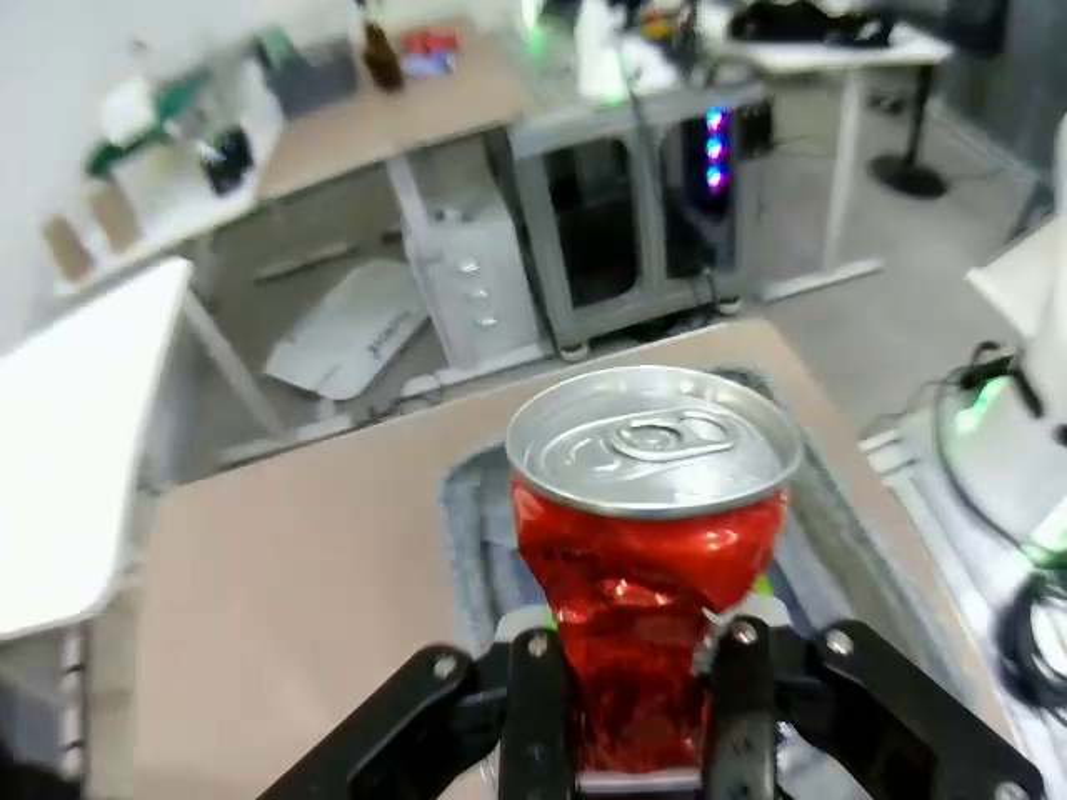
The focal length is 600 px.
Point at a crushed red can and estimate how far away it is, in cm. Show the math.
Location: (651, 475)
Opposite edges: (539, 581), (770, 553)
Span in the image = √((770 − 539)² + (581 − 553)²) = 233 px
Physical span ≈ 4.2 cm
Depth = focal length × physical span ÷ span in the image = 600 × 4.2 ÷ 233 = 10.8 cm
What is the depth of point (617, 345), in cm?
172.5
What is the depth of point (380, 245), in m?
2.259
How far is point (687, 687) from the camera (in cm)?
10.2
